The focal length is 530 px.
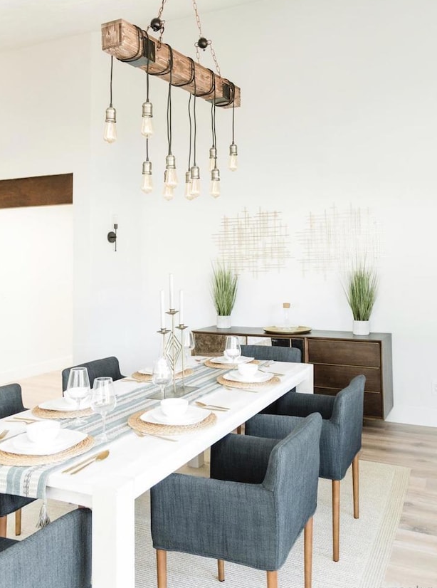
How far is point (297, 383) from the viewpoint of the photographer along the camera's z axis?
285 cm

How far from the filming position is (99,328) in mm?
4976

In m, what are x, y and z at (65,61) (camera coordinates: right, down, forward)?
(-1.44, -2.18, 4.99)

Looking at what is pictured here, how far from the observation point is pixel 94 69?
488 centimetres

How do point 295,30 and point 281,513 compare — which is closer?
point 281,513

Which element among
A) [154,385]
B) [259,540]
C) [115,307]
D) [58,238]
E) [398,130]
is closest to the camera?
[259,540]

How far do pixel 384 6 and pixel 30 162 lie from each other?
343 cm

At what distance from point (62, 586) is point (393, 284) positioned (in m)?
3.46

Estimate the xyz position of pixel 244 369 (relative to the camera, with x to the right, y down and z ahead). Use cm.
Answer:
(13, 37, 261)

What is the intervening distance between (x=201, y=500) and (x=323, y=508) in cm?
133

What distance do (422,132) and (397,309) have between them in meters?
1.38

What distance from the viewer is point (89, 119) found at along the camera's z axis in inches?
190

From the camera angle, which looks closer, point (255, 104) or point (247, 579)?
point (247, 579)

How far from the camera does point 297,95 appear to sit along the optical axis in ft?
14.9

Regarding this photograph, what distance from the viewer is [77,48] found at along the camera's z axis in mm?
4930

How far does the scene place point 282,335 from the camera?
4228mm

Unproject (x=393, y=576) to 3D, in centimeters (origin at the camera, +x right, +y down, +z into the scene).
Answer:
(71, 115, 214)

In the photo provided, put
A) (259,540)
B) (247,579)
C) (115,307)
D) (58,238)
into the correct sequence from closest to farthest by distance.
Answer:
(259,540), (247,579), (115,307), (58,238)

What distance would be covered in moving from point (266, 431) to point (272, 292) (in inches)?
95.0

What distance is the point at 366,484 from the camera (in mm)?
3085

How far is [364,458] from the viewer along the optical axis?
3.50 metres

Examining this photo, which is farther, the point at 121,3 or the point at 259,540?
the point at 121,3

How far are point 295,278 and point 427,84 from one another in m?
1.83
